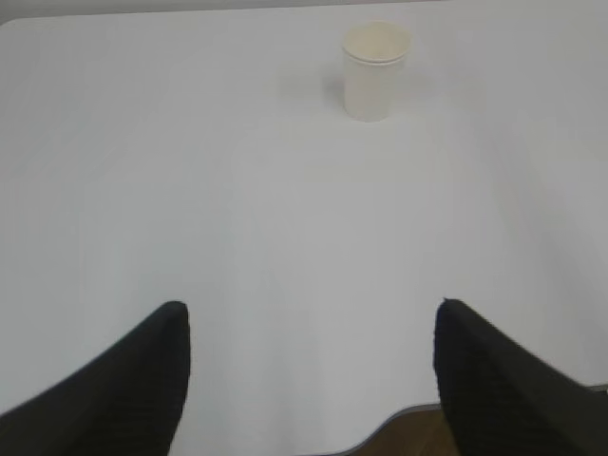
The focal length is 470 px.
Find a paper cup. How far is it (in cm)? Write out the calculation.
Position in the image: (374, 47)
Edges: (344, 62), (396, 78)
Apparent size = √((396 − 344)² + (78 − 62)²) = 54 px
True size ≈ 5.7 cm
Distance = focal length × true size ÷ apparent size = 470 × 5.7 ÷ 54 = 49.6 cm
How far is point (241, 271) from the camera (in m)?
0.41
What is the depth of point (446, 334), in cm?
11.0
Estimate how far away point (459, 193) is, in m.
0.47
